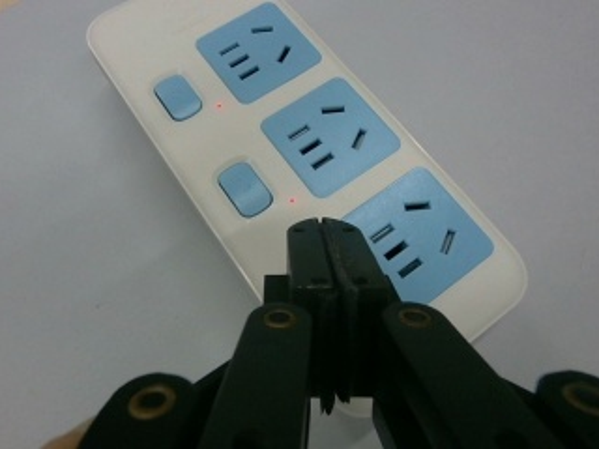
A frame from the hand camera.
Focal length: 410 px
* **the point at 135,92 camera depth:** 13.9 centimetres
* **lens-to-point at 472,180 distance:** 16.3 centimetres
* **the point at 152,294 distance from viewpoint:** 14.5 centimetres
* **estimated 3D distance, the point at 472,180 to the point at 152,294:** 13.1 centimetres
